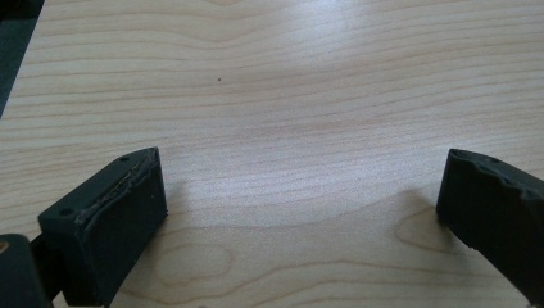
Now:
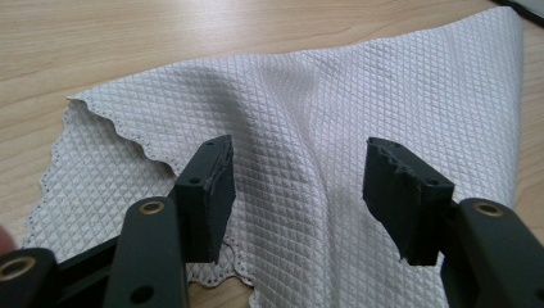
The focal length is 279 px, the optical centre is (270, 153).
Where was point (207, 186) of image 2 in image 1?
on the gripper
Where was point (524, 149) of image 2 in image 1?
out of view
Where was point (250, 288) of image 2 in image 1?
out of view
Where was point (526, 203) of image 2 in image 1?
out of view
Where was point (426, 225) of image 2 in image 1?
on the gripper
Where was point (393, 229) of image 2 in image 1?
on the gripper
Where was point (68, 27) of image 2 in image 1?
out of view
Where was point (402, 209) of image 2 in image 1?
on the gripper
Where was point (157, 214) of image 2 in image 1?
on the gripper
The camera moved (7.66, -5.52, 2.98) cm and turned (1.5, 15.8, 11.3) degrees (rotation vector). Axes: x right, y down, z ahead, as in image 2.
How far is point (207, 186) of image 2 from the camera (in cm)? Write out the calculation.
Match in image 1: it moves with the camera, so can't triangulate
Depth: about 6.5 cm
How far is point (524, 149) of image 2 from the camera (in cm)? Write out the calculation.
Match in image 1: out of view, so can't triangulate
Depth: about 14.2 cm
